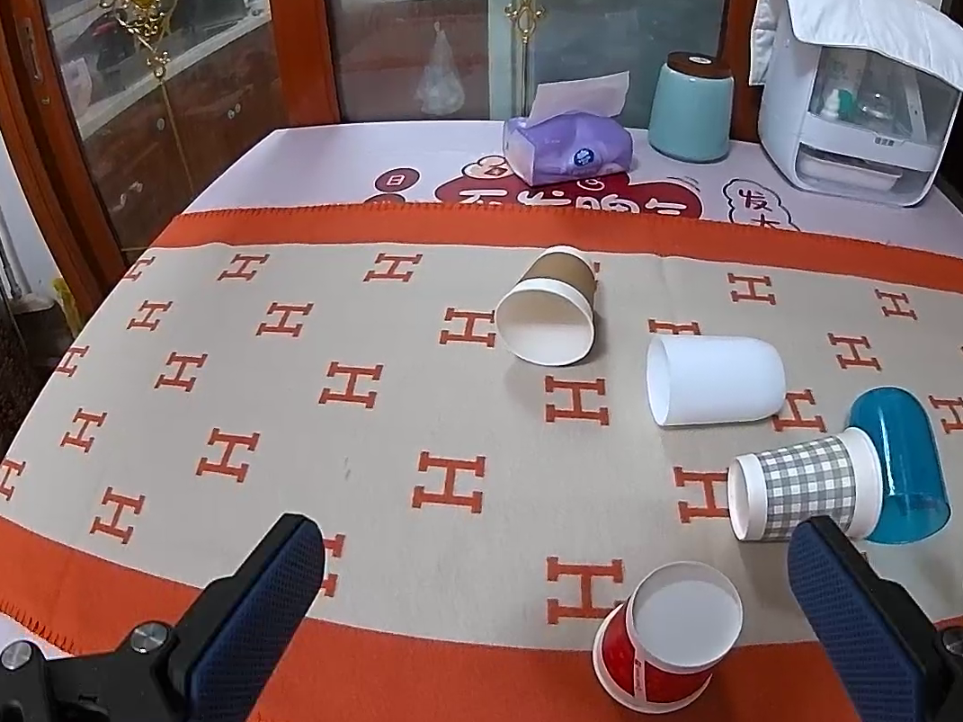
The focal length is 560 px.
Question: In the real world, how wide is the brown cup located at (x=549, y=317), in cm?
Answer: 7.2 cm

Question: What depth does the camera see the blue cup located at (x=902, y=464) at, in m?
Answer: 0.301 m

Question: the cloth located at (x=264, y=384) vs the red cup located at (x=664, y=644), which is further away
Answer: the cloth

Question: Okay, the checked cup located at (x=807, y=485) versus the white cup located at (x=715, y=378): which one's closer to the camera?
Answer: the checked cup

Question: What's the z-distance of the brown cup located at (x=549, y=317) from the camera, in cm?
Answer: 41.4 cm

